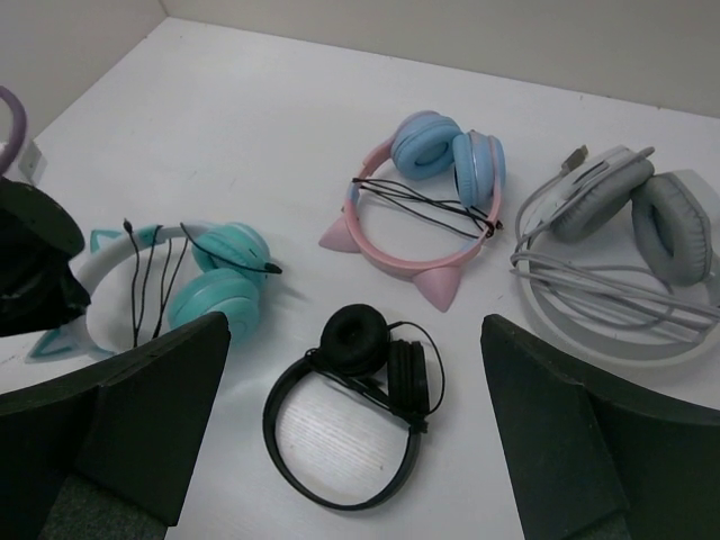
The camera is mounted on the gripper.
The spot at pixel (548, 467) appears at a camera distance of 9.4 centimeters.
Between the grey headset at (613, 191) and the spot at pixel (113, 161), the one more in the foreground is the grey headset at (613, 191).
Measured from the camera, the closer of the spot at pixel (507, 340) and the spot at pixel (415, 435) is the spot at pixel (507, 340).
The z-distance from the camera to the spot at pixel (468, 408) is 41.3 centimeters.
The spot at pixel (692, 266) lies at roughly 39.9 centimeters from the camera.
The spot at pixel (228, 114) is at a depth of 66.7 centimeters.
